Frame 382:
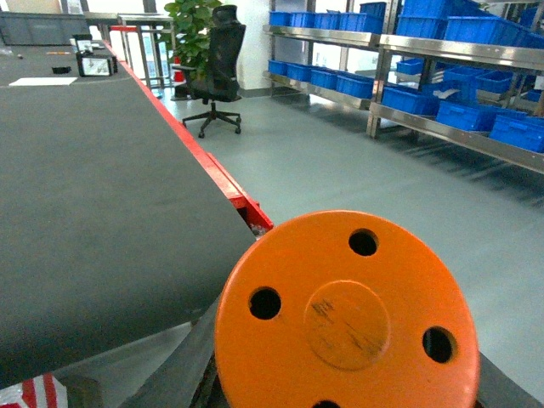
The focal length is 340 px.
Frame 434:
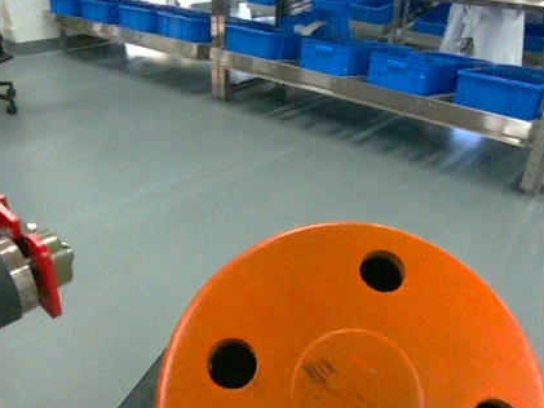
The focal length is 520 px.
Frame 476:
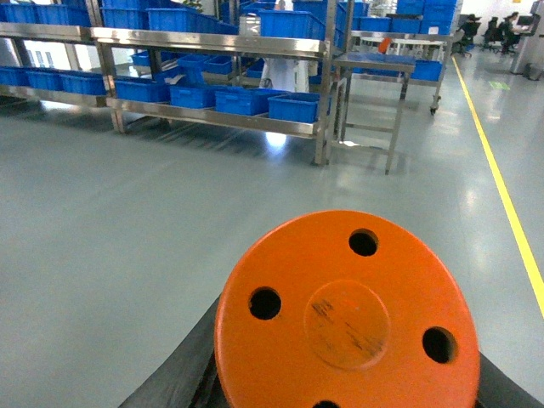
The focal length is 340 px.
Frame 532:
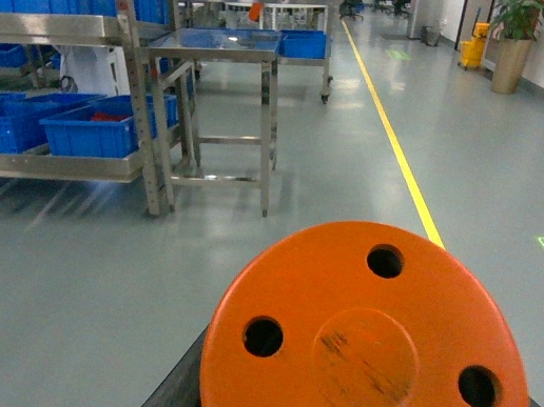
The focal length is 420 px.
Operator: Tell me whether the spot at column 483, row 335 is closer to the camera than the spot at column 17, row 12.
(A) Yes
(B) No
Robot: A
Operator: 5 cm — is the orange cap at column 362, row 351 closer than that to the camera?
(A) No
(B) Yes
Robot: A
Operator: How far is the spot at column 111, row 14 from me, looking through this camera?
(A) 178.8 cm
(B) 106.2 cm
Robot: A
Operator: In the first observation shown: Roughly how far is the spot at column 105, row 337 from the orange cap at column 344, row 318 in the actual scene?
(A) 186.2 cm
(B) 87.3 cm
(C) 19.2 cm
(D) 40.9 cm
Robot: D
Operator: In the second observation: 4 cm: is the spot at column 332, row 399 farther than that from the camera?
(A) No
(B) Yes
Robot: B
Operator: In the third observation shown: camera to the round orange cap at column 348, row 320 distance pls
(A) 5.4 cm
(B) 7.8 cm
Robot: B
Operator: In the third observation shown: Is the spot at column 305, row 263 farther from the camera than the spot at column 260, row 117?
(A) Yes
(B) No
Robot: B
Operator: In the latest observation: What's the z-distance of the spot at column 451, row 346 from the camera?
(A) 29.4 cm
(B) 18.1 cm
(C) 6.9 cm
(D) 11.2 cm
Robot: C
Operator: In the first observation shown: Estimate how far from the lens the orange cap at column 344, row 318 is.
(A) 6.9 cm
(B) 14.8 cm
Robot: A
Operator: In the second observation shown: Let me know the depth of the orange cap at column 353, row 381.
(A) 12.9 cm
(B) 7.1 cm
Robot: B
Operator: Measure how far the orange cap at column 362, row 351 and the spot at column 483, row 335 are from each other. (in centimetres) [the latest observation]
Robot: 2.0 cm
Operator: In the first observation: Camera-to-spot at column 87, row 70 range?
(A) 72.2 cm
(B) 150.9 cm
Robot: B
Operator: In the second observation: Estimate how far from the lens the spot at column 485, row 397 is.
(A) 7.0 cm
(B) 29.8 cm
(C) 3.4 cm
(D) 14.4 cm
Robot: A
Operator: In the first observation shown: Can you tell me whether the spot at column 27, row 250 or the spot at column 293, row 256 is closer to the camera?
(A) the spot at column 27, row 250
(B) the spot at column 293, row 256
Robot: B
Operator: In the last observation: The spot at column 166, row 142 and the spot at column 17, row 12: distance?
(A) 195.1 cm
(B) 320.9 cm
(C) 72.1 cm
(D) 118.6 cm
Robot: C
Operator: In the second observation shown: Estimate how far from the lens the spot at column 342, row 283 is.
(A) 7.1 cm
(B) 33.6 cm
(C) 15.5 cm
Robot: A
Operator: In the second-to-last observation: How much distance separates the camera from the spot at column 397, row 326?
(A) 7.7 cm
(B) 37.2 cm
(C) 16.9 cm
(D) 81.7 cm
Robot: A
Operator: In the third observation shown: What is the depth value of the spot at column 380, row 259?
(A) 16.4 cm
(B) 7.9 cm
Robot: B
